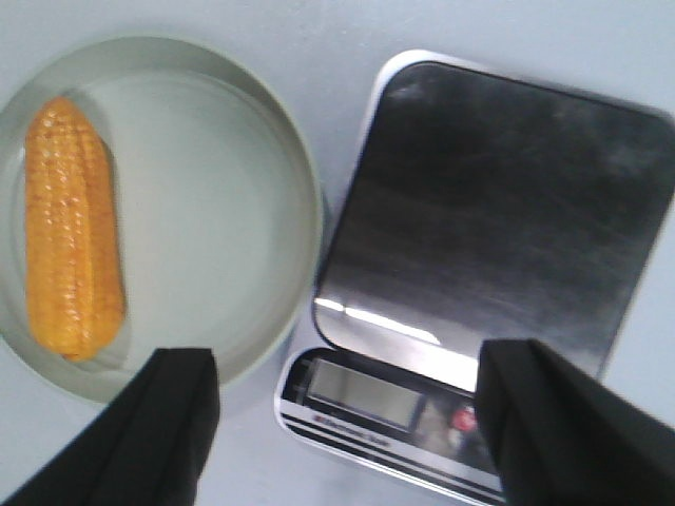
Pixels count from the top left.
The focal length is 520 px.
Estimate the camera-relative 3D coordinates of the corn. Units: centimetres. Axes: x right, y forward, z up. [-13.0, 26.2, -2.2]
